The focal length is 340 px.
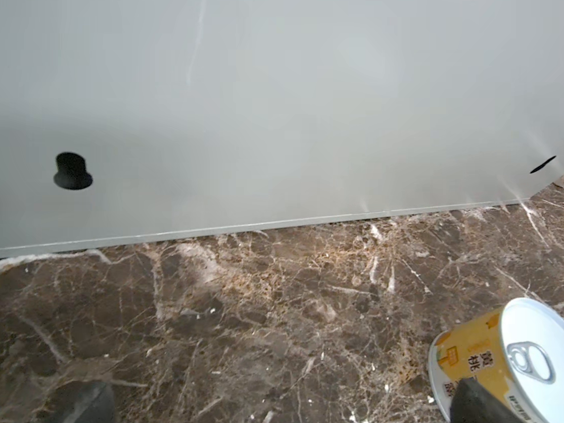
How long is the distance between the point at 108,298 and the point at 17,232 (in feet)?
0.175

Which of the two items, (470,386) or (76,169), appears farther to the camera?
(76,169)

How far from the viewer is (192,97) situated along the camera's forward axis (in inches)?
5.23

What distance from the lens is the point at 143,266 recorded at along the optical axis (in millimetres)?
203

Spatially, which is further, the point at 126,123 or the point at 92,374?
the point at 92,374

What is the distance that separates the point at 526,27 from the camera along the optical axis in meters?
0.160

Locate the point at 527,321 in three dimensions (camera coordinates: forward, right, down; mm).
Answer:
(209, 150, 63)

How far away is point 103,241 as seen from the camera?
0.194 meters

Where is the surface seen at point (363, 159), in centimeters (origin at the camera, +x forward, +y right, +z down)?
(21.1, 5.0, -3.0)

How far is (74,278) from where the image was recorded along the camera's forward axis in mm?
186

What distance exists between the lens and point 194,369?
18.5 cm

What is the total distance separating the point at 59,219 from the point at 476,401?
0.183 metres

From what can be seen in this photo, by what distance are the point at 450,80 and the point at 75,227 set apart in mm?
207

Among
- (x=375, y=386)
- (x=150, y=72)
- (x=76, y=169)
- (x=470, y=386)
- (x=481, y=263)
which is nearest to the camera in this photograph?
(x=470, y=386)

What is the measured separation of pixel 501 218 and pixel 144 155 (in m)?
0.375

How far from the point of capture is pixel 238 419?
18.0 cm

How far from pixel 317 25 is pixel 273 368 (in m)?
0.169

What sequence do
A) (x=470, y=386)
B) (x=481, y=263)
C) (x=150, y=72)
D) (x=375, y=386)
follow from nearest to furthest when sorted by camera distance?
1. (x=470, y=386)
2. (x=150, y=72)
3. (x=375, y=386)
4. (x=481, y=263)

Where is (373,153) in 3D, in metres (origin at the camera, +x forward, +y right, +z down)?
(0.209, 0.057, -0.034)

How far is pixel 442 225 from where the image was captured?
1.074 ft

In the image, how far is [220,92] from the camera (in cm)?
13.5

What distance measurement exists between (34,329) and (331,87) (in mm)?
180

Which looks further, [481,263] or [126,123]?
[481,263]
